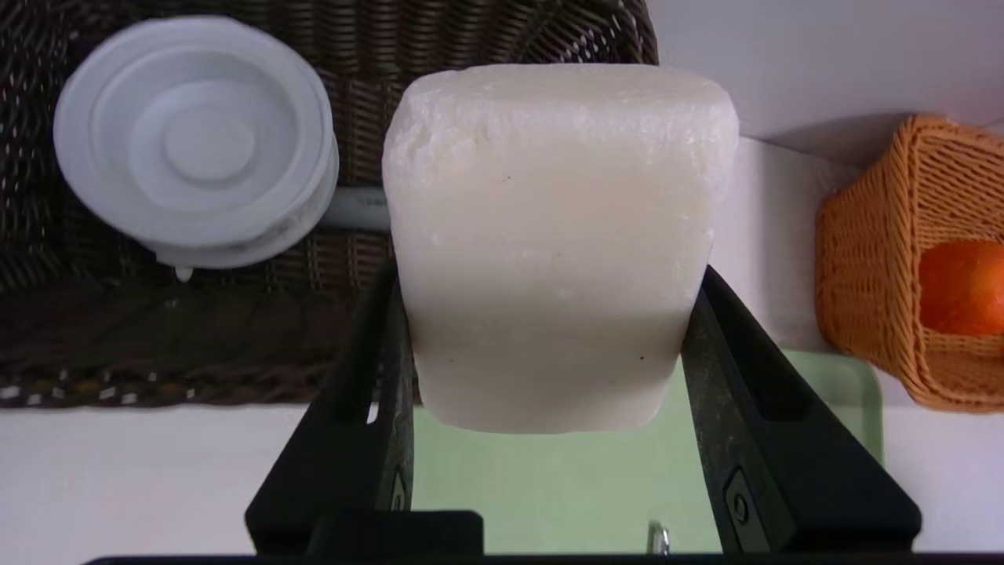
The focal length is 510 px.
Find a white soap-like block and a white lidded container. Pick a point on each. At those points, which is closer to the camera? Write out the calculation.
White soap-like block: pixel (548, 235), depth ≈ 8.6 cm
White lidded container: pixel (197, 141), depth ≈ 23.0 cm
Depths: 8.6 < 23.0
Closer to the camera: white soap-like block
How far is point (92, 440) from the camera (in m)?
0.24
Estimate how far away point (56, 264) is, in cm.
23.1
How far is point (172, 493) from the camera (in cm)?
24.9
